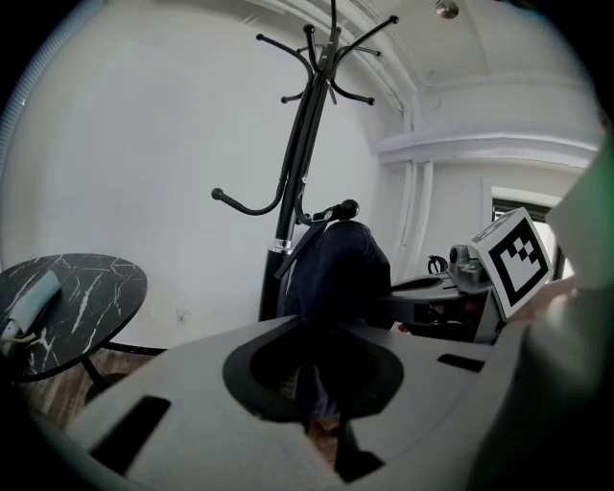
Would you say pixel 332,183 or pixel 382,225 is farther from the camera? Reply in plain English.
Answer:
Between pixel 332,183 and pixel 382,225, the more distant from the lens is pixel 382,225.
Give the pixel coordinates of a ball-ended hook.
Answer:
348,205
